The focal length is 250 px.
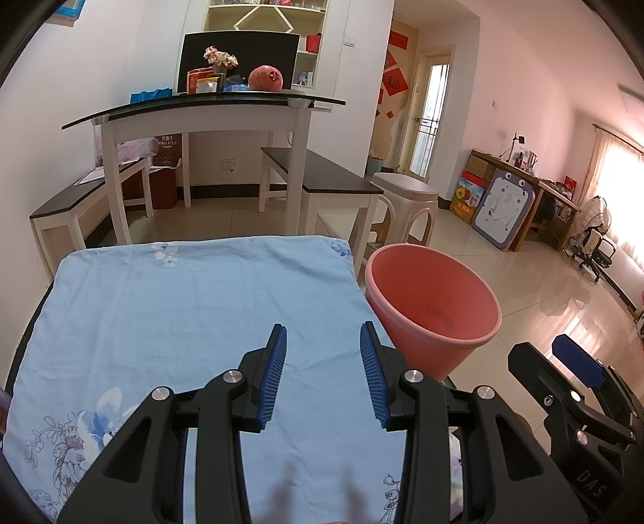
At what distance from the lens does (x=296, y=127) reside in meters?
0.616

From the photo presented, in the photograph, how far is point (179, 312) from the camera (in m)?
0.266

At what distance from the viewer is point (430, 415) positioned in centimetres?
5.8

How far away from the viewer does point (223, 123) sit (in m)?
0.551

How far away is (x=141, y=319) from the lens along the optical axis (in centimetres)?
24.0

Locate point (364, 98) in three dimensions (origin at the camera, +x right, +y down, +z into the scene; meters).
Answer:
(0.326, -1.306, 1.599)

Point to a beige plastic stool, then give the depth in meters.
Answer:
[407, 202], 0.970 meters

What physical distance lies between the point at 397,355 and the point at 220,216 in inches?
64.25

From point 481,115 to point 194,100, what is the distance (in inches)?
105.82

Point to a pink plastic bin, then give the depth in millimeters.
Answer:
[433, 309], 451 millimeters

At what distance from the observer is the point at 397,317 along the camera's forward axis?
0.267 meters

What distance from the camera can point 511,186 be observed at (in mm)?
1710

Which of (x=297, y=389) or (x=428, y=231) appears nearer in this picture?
(x=297, y=389)

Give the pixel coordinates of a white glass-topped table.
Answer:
(200, 112)

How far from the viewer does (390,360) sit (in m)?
0.090

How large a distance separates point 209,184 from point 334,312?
1792mm

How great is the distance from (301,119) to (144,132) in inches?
17.94

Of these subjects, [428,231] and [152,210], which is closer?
[428,231]

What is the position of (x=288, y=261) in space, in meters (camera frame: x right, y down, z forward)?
(-0.052, -0.006, 0.375)

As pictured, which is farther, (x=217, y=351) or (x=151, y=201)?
(x=151, y=201)

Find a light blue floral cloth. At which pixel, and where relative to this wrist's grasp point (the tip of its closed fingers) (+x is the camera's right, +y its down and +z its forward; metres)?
(192,323), offset (-0.154, 0.033, 0.128)
